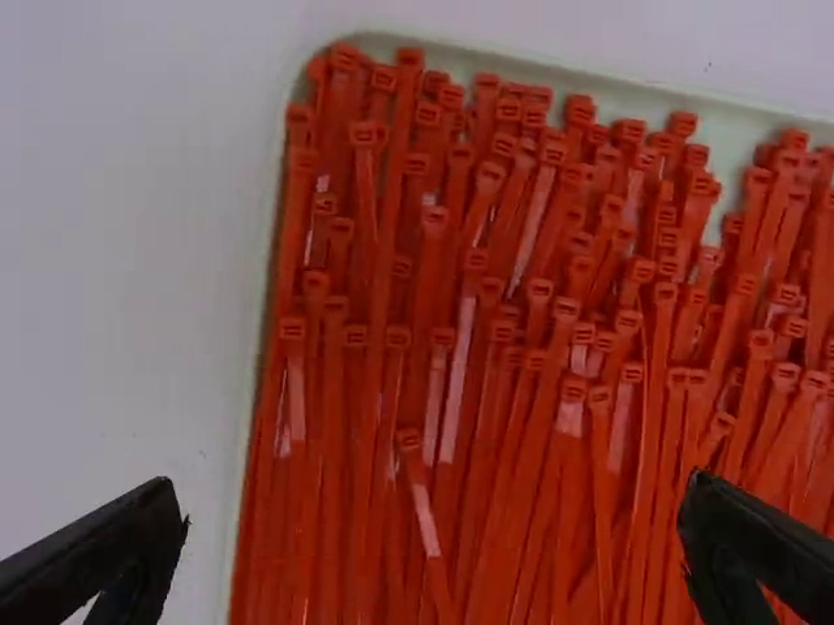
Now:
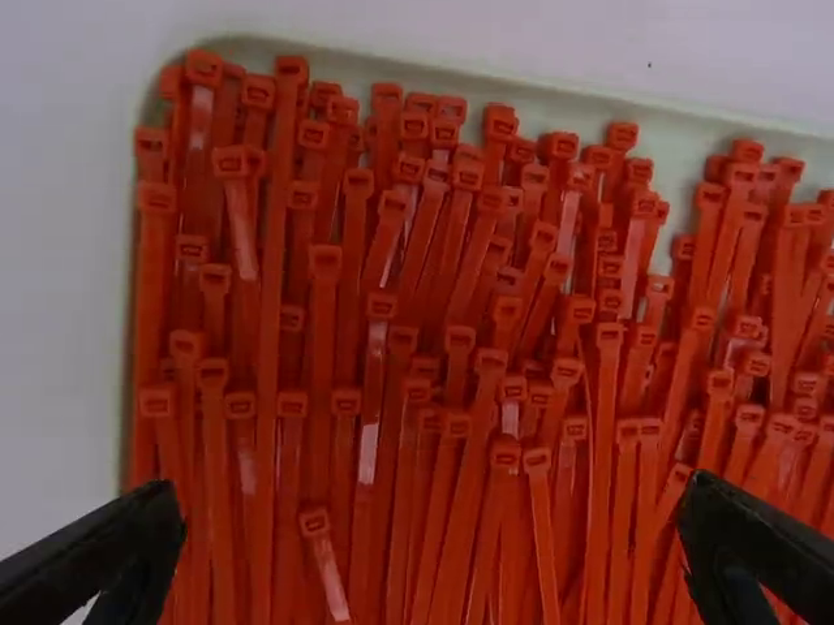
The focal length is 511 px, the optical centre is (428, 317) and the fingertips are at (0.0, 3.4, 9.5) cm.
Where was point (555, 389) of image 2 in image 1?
[618, 336]
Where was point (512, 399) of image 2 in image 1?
[582, 342]
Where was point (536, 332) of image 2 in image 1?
[602, 289]
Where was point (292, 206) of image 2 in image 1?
[407, 172]
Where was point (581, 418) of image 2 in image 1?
[638, 364]
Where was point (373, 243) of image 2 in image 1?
[471, 206]
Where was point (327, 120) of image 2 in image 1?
[439, 102]
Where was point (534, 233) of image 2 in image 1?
[605, 204]
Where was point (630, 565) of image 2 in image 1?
[673, 496]
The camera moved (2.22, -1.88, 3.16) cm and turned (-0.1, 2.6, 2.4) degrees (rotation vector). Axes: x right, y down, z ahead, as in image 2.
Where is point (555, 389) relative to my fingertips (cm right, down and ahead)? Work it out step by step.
In image 1: (618, 336)
Lens distortion: small
Corrected for the turn = (618, 336) rotated by (0.1, -2.6, -2.4) degrees = (593, 327)
Disparity in y = 327 - 389 = -62 px
Pixels from centre = 327 - 317 = 10 px
Depth = (focal length × move down - pixels from centre × move ahead) / disparity = (511 × (-1.88) - 10 × 3.16) / (-62) = (-960.68 - 31.6) / (-62) = -992.28 / (-62) = 16.0 cm
Right of the camera = (x - centre x) × depth / focal length = (555 - 428) × 16.0 / 511 = 4.0 cm
Down from the camera = (y - centre y) × depth / focal length = (389 - 317) × 16.0 / 511 = 2.3 cm
From the fingertips = (right, down, depth) - fingertips = (4.0, 2.3, 16.0) - (0.0, 3.4, 9.5) = (4.0, -1.1, 6.5) cm
Between the fingers? no
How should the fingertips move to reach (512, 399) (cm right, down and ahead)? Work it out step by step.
In image 1: (582, 342)
Lens distortion: small
Corrected for the turn = (582, 342) rotated by (0.1, -2.6, -2.4) degrees = (558, 335)
Disparity in y = 335 - 399 = -64 px
Pixels from centre = 335 - 317 = 18 px
Depth = (focal length × move down - pixels from centre × move ahead) / disparity = (511 × (-1.88) - 18 × 3.16) / (-64) = (-960.68 - 56.88) / (-64) = -1017.56 / (-64) = 15.9 cm
Right of the camera = (x - centre x) × depth / focal length = (512 - 428) × 15.9 / 511 = 2.6 cm
Down from the camera = (y - centre y) × depth / focal length = (399 - 317) × 15.9 / 511 = 2.6 cm
From the fingertips = (right, down, depth) - fingertips = (2.6, 2.6, 15.9) - (0.0, 3.4, 9.5) = (2.6, -0.8, 6.4) cm
Between the fingers? no
